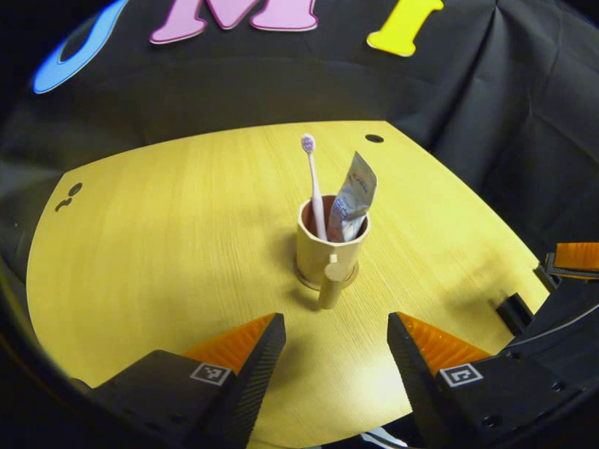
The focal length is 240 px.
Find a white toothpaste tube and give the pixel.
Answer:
(357,194)

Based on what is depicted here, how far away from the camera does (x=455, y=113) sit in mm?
596

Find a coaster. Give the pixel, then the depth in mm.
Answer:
(305,282), 304 mm

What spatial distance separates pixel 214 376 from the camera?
72 mm

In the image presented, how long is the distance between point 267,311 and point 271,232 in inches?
5.49

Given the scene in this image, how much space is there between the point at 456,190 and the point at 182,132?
712 millimetres

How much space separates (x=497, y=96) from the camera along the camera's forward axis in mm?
455

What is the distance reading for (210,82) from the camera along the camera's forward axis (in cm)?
41.0

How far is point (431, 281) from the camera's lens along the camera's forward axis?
304mm

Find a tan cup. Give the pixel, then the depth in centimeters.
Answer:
[319,252], 24.2 centimeters

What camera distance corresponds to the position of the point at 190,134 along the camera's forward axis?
530 millimetres

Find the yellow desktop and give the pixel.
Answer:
[164,254]

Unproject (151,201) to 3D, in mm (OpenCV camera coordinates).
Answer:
(-296, -46, 392)

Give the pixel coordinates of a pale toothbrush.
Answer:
(312, 185)

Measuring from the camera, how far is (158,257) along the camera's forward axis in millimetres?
316

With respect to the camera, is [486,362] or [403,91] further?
[403,91]

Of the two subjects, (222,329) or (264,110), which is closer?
(222,329)

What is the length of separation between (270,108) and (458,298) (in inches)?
24.58

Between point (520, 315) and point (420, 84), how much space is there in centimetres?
73.3

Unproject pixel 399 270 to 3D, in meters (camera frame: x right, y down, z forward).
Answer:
(0.148, 0.080, 0.319)

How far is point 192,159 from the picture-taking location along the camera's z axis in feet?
1.58

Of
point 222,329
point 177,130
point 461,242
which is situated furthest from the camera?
point 177,130
